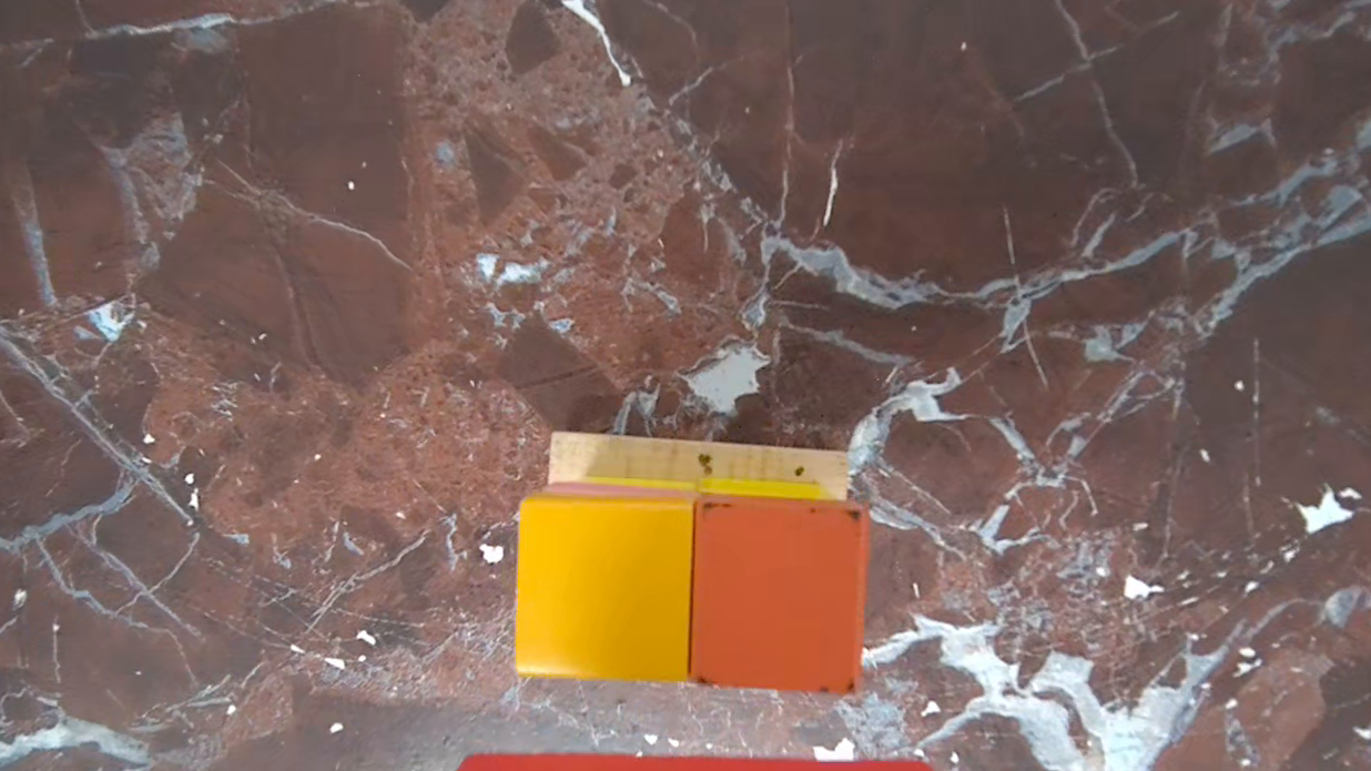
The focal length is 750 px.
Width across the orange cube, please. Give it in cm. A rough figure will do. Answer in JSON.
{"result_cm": 3}
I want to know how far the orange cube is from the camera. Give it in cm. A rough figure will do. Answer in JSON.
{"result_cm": 13}
